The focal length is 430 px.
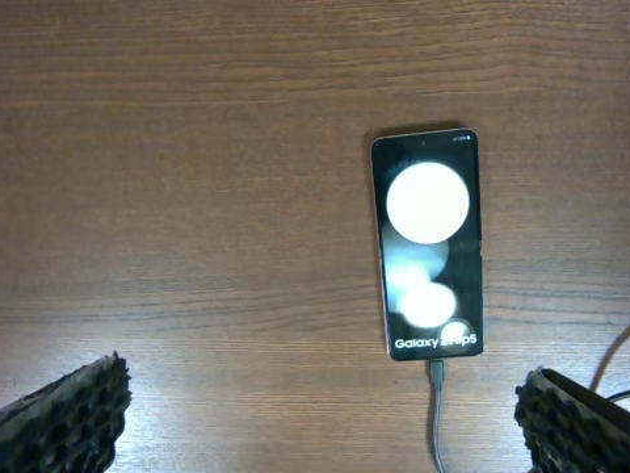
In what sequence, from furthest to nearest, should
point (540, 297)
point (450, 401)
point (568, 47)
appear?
1. point (450, 401)
2. point (540, 297)
3. point (568, 47)

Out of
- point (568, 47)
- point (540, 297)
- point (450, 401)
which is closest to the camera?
point (568, 47)

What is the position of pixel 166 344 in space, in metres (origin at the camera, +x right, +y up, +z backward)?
(-0.119, -0.086, -0.345)

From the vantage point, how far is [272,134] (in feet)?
0.990

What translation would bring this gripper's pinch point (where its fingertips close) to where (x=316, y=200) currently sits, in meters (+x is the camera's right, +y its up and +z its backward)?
(-0.002, 0.060, -0.212)

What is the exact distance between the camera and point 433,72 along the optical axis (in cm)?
28.1

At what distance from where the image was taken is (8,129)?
32.3 cm

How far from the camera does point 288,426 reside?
34.8 cm

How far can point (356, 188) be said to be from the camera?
0.992 ft

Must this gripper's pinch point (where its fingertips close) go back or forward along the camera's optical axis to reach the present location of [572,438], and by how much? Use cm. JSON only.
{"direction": "back", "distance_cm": 1.7}

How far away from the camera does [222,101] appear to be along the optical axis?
0.987ft

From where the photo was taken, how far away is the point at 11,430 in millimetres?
66

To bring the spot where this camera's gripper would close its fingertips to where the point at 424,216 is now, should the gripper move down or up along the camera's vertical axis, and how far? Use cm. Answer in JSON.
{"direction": "up", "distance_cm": 4.8}

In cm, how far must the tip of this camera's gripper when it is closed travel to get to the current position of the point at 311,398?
26.4

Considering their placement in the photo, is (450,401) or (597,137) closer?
(597,137)

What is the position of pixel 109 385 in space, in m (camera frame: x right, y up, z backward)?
(-0.043, -0.031, -0.091)

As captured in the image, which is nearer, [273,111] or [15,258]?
[273,111]

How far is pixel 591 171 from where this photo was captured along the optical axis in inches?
11.08

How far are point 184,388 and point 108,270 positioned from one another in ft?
0.369

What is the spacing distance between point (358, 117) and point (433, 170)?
0.063 meters

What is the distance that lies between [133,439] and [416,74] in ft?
1.211

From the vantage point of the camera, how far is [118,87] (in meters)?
0.307

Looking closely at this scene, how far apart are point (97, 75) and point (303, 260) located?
197 millimetres

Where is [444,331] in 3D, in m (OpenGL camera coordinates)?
(0.095, -0.070, -0.309)

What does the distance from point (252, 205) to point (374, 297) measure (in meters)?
0.113

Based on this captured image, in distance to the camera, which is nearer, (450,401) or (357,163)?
(357,163)

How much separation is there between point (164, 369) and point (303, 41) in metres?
0.272
